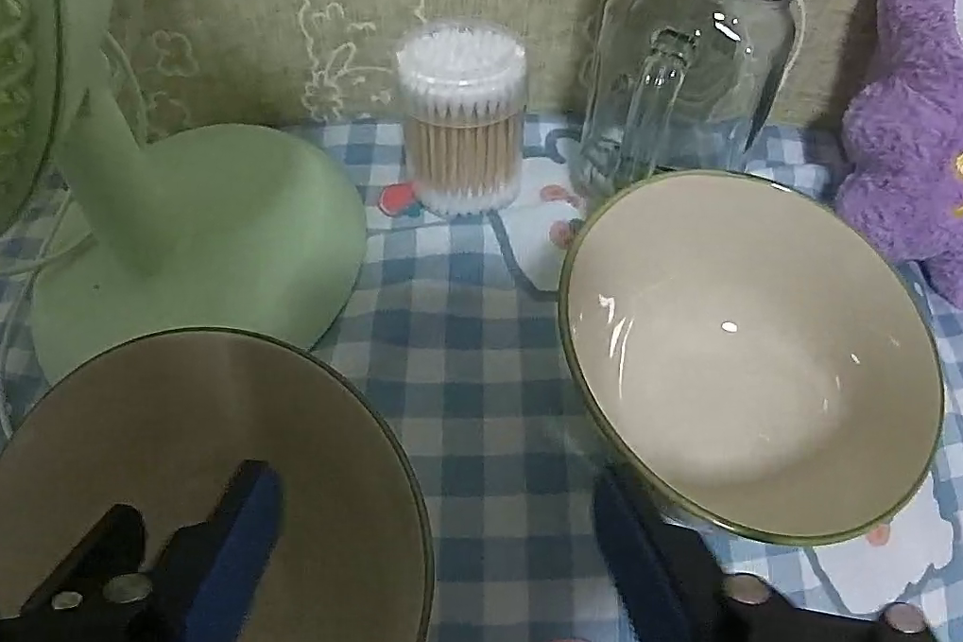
[INFO] width across the cotton swab tub: 5.1 cm.
[INFO] the cotton swab tub z-depth: 21.8 cm.
[INFO] true distance the cotton swab tub @ [460, 114] to the cream bowl @ [753, 355]: 14.2 cm.
